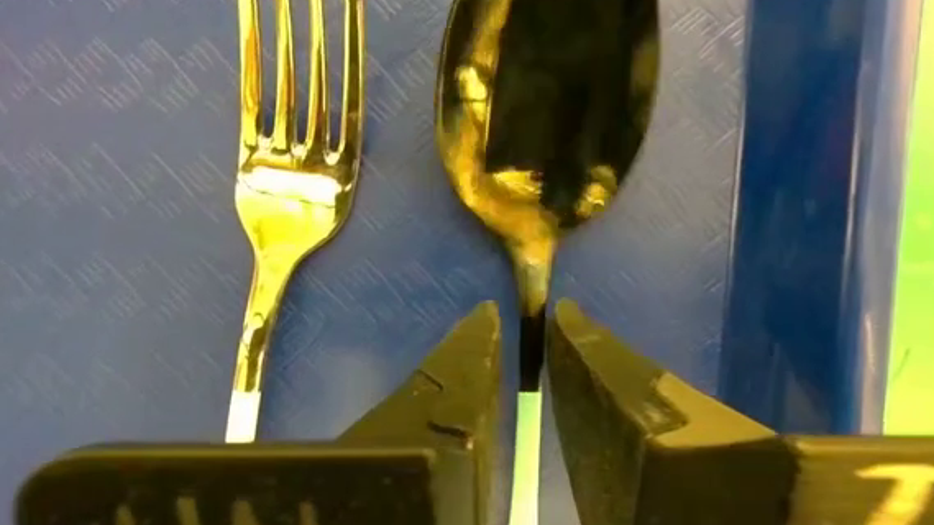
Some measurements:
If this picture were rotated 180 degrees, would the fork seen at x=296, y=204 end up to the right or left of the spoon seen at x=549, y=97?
right

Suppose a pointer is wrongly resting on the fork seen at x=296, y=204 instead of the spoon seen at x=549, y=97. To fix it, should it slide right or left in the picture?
right

